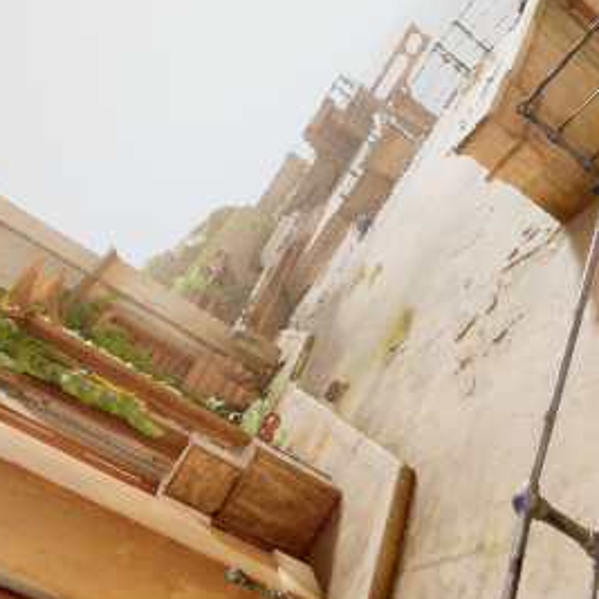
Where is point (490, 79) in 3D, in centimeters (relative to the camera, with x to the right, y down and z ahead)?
(368, -405, 1382)

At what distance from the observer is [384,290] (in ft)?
39.6

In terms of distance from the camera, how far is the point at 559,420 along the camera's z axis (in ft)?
14.3

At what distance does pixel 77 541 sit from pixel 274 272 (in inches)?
782

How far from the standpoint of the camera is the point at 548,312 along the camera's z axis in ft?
18.1

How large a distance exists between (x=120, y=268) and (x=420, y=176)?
735 cm

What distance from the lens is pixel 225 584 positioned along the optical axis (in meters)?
5.54

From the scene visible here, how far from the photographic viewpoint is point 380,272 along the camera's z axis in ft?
44.0

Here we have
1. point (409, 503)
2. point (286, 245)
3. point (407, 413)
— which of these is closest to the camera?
point (409, 503)

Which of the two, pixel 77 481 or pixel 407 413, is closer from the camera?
pixel 77 481

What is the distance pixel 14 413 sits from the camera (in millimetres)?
8304

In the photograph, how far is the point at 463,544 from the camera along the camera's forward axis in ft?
15.0

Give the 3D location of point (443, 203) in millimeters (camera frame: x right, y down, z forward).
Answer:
(2413, -1522, 11835)

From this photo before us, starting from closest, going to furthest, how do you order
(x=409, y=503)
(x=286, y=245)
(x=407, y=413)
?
(x=409, y=503)
(x=407, y=413)
(x=286, y=245)

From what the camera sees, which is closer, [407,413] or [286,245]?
[407,413]

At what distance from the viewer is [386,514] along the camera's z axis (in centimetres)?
562

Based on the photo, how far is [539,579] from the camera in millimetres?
3554

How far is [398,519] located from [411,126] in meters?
28.8

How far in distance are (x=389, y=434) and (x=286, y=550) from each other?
158cm

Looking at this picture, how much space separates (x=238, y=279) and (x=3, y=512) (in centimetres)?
2303

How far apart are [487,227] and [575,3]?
2497 millimetres

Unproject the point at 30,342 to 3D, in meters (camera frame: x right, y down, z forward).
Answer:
(-3.60, 0.70, 10.95)
